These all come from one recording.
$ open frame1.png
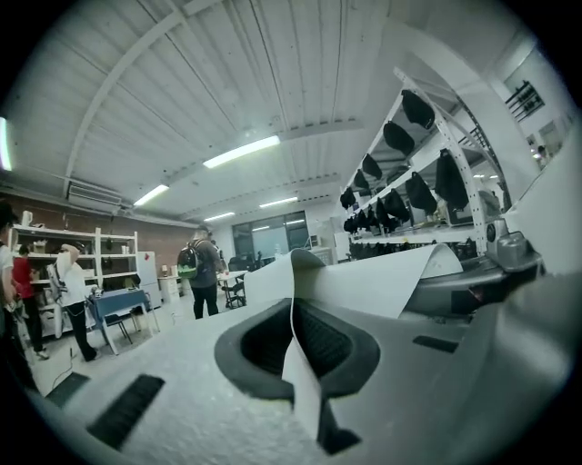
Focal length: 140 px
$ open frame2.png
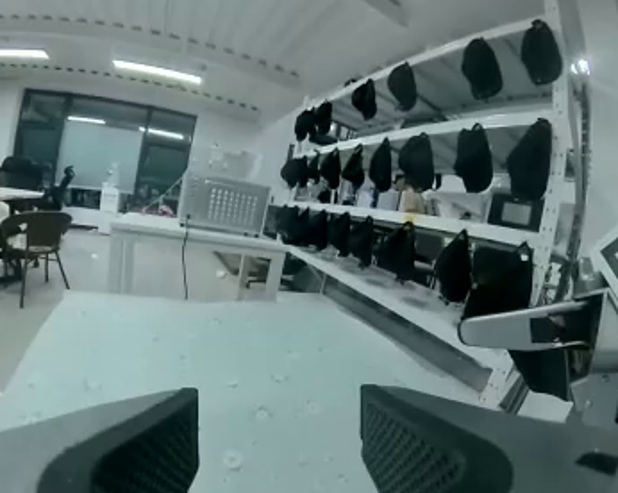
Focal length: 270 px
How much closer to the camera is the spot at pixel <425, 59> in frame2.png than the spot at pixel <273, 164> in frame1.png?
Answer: 1.62 m
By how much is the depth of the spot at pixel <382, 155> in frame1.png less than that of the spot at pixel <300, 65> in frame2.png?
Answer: 2.11 m
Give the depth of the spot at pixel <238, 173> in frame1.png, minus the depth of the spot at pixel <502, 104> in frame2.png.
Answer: 1.47 m
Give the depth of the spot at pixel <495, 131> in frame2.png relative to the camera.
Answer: approximately 0.92 m
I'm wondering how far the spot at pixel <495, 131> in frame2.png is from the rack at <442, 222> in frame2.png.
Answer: approximately 0.42 m
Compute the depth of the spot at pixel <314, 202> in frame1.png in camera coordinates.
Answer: approximately 5.13 m
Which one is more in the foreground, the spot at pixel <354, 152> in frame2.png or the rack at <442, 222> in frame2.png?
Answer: the rack at <442, 222> in frame2.png
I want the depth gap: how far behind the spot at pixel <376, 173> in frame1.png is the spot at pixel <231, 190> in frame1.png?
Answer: approximately 2.53 m
